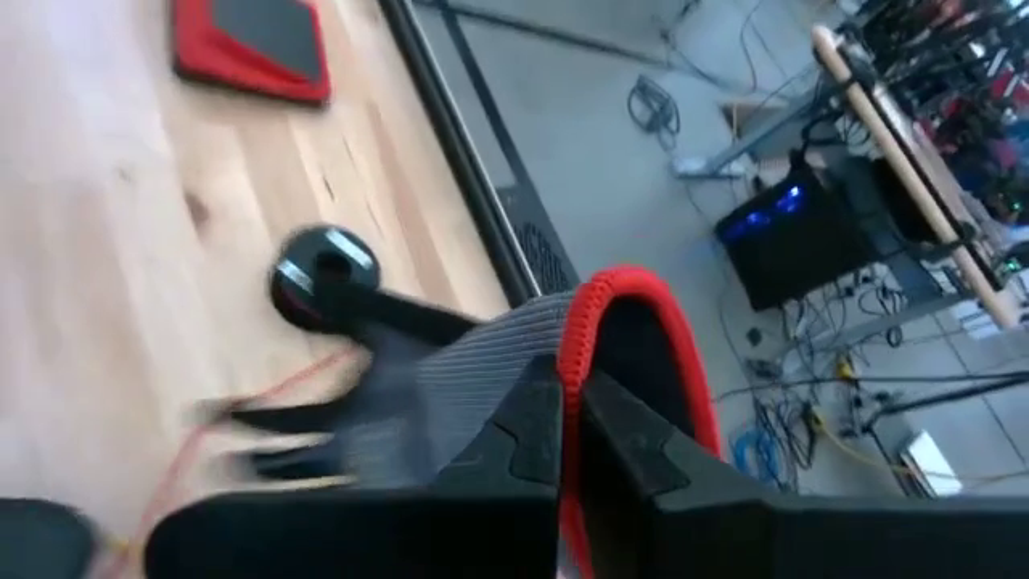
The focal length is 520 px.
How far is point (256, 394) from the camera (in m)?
0.32
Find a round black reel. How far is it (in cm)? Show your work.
Location: (323, 250)
Opposite edges: (276, 309), (359, 240)
Span in pixels = √((359 - 276)² + (309 - 240)²) = 108 px
Physical span ≈ 7.1 cm
Distance from the camera = focal length · physical span / span in pixels = 520 · 7.1 / 108 = 34.2 cm
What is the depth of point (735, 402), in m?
1.95
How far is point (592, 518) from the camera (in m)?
0.08
